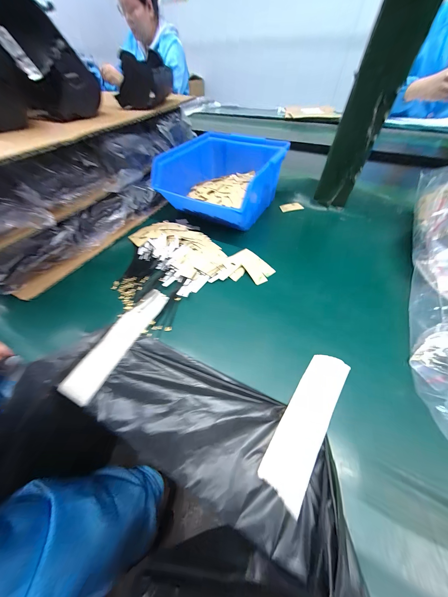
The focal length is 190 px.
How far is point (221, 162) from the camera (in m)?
0.218
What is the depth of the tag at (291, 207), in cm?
26.8
